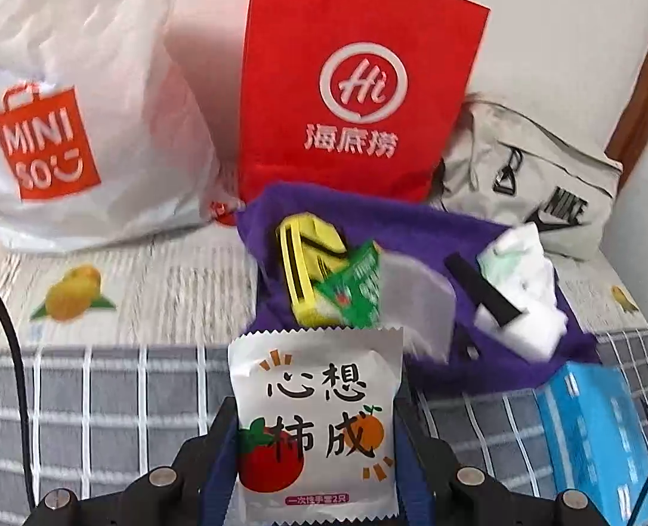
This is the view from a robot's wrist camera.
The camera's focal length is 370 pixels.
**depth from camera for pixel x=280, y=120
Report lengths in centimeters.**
34.5 centimeters, roughly.

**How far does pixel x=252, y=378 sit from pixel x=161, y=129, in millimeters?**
It comes to 234 millimeters.

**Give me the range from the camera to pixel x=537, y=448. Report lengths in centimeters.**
The depth is 24.9 centimeters.

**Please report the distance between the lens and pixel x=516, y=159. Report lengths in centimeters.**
41.0 centimeters, roughly.

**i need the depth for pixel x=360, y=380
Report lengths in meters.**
The depth is 0.110 meters.

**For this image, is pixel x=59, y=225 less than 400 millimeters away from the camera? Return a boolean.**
True

